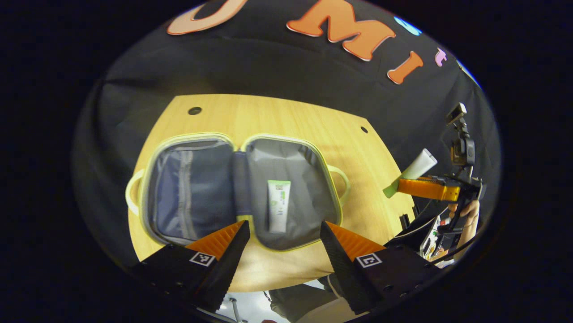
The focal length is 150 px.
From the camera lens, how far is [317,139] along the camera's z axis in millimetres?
561

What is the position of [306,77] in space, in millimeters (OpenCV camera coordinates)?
(87, -415, 498)

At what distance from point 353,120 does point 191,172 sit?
0.879m

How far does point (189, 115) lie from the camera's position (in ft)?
1.418

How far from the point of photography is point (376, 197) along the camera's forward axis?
0.481 metres

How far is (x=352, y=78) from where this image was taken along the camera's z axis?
1.641 feet

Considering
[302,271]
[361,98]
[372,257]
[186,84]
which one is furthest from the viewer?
[361,98]

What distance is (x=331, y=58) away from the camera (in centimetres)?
39.2

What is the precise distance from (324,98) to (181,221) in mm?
788

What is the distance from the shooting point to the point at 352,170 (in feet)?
1.711

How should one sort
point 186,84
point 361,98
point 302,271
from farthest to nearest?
point 361,98
point 186,84
point 302,271

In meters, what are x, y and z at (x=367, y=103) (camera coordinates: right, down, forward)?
(0.483, -0.407, 0.679)

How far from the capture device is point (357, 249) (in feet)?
0.266

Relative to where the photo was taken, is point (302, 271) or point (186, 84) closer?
point (302, 271)

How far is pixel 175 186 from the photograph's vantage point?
258mm

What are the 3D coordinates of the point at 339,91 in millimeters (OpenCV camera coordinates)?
(267, -407, 592)

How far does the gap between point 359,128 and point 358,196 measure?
497mm

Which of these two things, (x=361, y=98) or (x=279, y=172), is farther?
(x=361, y=98)

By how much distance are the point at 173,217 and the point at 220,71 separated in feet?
1.848

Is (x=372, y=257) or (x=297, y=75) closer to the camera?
(x=372, y=257)

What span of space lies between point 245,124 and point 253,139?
0.492ft

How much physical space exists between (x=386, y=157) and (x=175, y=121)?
1.039 meters

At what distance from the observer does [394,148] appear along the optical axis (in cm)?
113.0
